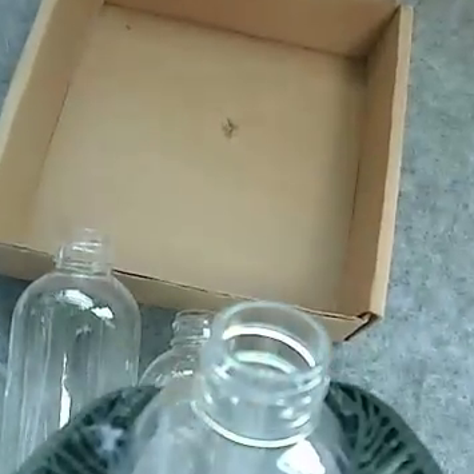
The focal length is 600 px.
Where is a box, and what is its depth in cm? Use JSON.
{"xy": [220, 147], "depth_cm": 28.0}
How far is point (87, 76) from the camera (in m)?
0.283
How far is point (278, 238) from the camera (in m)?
0.268
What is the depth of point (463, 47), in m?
0.323
